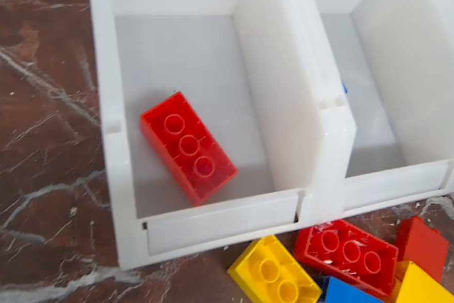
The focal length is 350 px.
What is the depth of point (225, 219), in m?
0.198
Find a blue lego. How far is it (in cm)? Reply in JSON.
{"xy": [344, 298], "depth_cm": 20.9}
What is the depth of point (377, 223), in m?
0.269
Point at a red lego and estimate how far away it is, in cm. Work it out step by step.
Pixel: (184, 144)
Edge pixels: (156, 106), (218, 190)
Size in pixels = sqrt((218 - 156)^2 + (190 - 106)^2) = 104 px
Actual size: about 6.4 cm
Distance = focal length * actual size / size in pixels = 350 * 6.4 / 104 = 21.5 cm
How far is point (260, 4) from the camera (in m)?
0.246
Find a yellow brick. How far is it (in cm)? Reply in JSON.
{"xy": [271, 277], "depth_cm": 21.4}
